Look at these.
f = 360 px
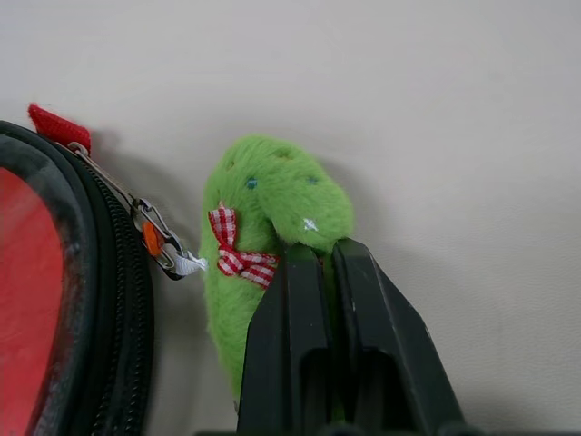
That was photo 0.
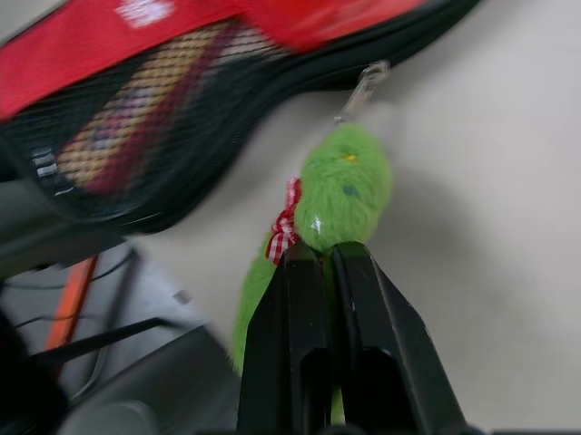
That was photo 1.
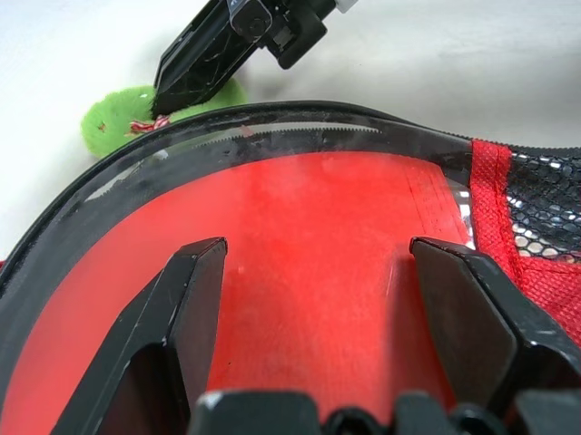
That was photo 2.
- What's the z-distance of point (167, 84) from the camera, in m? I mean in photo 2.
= 0.170
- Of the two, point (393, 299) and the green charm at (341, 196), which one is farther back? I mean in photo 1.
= green charm at (341, 196)
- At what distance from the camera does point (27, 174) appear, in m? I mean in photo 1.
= 0.166
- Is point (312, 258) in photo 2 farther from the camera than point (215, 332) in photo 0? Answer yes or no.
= Yes.
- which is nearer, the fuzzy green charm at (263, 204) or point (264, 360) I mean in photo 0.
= point (264, 360)
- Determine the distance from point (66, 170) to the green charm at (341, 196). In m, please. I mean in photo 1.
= 0.139
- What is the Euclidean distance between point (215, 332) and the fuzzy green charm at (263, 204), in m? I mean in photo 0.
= 0.036
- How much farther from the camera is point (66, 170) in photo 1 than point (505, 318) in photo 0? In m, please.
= 0.071
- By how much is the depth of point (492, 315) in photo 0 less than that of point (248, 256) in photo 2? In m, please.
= 0.020
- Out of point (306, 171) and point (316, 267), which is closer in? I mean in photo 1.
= point (316, 267)
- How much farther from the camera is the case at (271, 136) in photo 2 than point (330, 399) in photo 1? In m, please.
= 0.073
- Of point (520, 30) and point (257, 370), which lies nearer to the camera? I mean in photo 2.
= point (257, 370)
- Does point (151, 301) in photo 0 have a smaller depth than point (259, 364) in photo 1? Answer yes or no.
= No.
